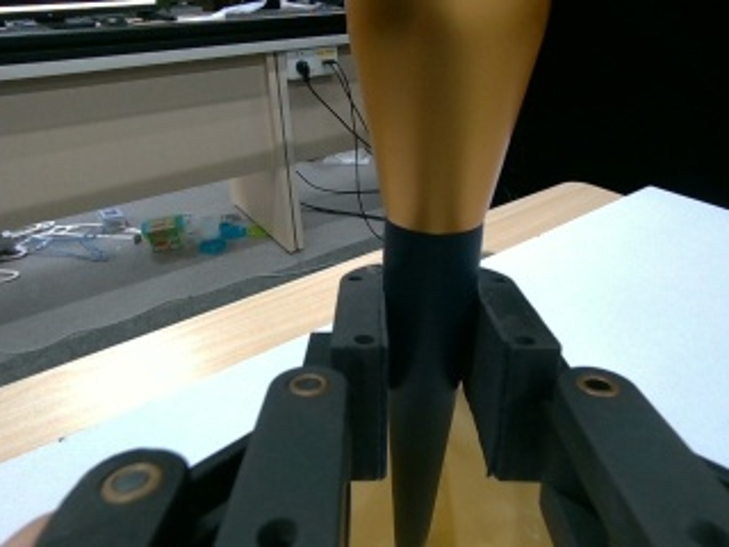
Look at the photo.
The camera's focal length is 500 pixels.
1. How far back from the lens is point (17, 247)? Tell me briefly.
Depth: 191.9 centimetres.
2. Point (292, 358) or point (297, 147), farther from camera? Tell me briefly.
point (297, 147)
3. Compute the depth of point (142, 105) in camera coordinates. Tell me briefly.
It's about 131.4 centimetres away.
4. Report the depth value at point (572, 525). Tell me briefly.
Estimated at 6.3 centimetres.
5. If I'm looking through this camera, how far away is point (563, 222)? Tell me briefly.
51.8 centimetres from the camera.
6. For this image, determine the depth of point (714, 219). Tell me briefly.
48.3 centimetres.
